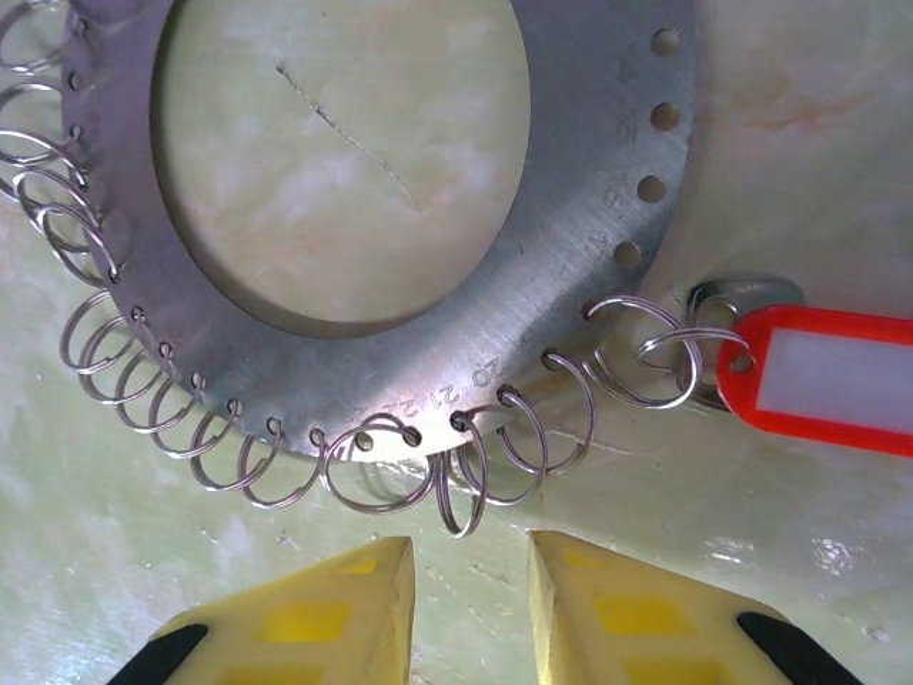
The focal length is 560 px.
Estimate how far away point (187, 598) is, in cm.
15.3
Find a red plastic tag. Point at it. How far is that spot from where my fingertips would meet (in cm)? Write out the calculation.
Where the fingertips would meet: at (470, 561), depth ≈ 9.3 cm
Red plastic tag: at (826, 378), depth ≈ 9.5 cm
Ahead = object depth - fingertip depth = 9.5 - 9.3 = 0.2 cm
Right of the fingertips ≈ 6.1 cm
Down from the fingertips ≈ -3.0 cm
Straight-line distance = √(ahead² + right² + down²) = √(0.2² + 6.1² + (-3.0)²) = 6.8 cm
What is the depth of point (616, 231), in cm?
10.2
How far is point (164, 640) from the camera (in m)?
0.062
